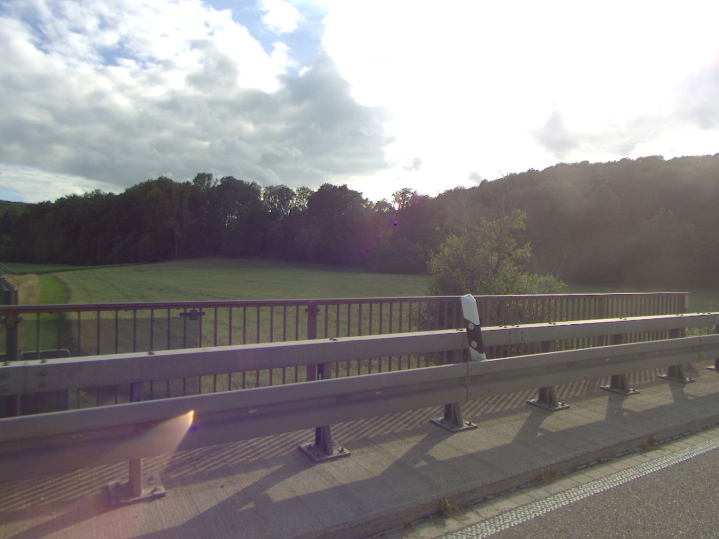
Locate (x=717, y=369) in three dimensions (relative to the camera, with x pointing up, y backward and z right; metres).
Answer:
(-1.28, -6.49, 4.75)

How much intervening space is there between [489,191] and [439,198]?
5.82 ft

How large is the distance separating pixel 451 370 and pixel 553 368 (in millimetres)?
12907

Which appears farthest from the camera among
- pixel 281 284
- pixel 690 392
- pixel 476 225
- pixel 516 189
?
pixel 281 284

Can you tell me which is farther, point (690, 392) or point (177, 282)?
point (177, 282)

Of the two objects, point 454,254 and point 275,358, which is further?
point 275,358

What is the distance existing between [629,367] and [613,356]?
1.59 metres

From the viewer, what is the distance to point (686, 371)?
6.38m

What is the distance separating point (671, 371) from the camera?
627 cm

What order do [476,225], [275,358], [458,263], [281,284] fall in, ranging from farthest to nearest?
1. [281,284]
2. [275,358]
3. [476,225]
4. [458,263]

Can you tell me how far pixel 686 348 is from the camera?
6038mm

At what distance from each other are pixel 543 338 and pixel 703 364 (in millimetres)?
3472

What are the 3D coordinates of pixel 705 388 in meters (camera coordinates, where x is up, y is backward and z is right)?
(-1.31, -5.56, 3.94)

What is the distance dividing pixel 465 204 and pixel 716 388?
39.7 ft

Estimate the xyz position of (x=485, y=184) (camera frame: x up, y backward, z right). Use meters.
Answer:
(2.76, -16.26, 4.27)

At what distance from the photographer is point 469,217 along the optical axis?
56.4 ft

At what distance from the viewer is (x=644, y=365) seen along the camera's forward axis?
21.7 ft

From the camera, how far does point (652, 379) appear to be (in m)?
5.90

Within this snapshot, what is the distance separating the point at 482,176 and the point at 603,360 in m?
11.8

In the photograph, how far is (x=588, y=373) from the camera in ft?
19.7

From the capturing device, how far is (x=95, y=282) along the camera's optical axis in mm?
76404

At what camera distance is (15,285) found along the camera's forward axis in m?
42.0

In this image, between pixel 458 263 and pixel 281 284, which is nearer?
pixel 458 263
